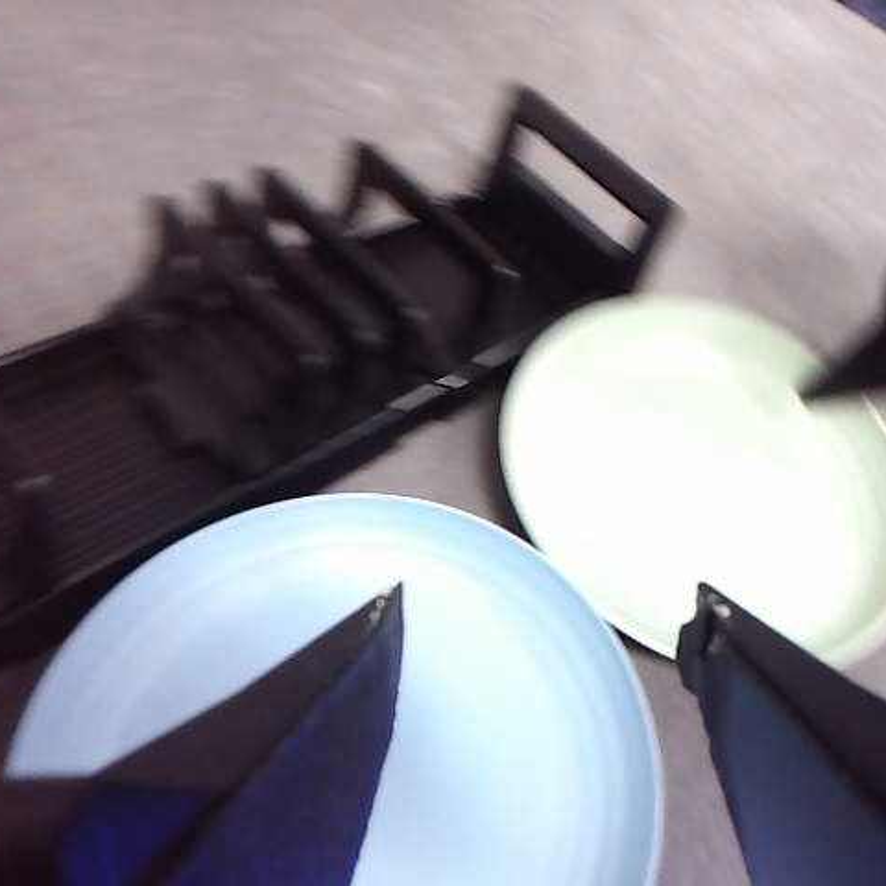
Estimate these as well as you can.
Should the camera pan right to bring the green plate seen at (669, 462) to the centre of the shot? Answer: yes
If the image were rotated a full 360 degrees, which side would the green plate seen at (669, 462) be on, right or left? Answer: right
